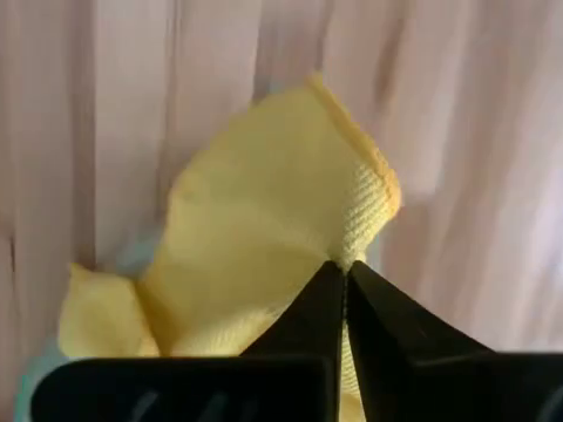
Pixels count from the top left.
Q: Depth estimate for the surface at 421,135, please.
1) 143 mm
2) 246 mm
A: 2
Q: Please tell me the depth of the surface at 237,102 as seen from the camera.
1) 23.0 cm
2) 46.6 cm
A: 1
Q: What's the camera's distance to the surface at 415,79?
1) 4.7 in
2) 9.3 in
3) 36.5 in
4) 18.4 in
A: 2
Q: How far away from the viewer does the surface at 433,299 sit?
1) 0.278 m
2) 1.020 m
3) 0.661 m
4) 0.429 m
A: 1
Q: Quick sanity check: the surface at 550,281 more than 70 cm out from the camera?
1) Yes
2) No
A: 2
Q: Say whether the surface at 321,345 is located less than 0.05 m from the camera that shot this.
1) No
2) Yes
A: 1
